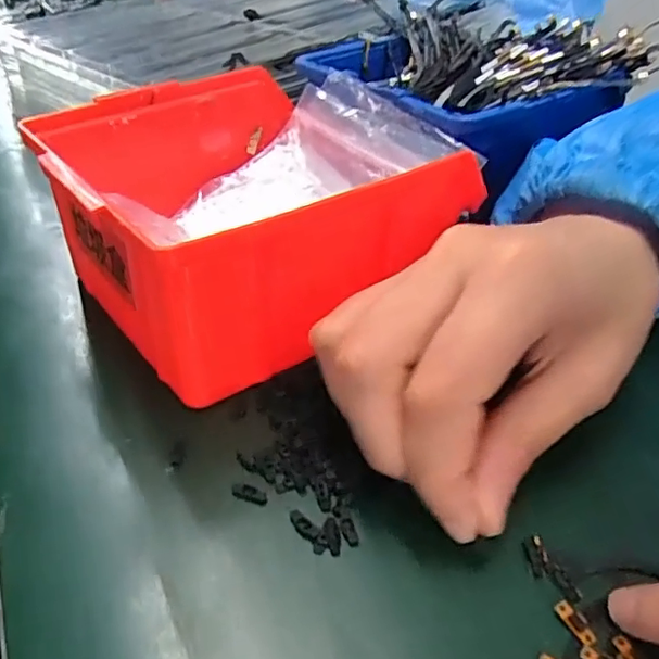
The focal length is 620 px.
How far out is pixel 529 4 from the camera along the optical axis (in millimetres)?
575

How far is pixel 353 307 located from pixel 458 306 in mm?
30

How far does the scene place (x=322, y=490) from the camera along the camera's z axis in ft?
0.599

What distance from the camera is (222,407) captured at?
210 millimetres

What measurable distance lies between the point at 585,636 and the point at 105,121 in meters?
0.242

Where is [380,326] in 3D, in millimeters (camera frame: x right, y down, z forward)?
(12, -1, 165)

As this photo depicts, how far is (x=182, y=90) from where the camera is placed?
0.273 metres

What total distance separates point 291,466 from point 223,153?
16.9cm

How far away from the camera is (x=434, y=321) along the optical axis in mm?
163

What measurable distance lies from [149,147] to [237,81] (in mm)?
52

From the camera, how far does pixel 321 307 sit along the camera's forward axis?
0.210 meters

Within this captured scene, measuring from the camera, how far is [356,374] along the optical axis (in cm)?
16.0

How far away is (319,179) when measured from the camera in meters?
0.280

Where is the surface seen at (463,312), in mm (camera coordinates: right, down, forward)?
(33, -4, 162)

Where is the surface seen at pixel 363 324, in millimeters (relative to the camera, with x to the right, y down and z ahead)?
(8, -1, 170)

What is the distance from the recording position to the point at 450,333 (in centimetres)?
16.0

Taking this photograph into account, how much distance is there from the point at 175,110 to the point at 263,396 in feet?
0.460
